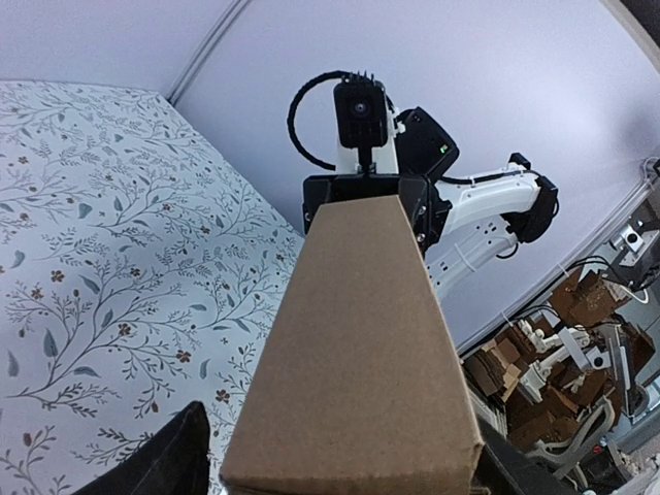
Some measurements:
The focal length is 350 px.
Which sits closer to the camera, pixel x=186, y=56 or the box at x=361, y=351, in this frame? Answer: the box at x=361, y=351
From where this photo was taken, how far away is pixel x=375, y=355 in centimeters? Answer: 7.8 cm
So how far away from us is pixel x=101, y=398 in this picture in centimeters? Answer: 25.7 cm
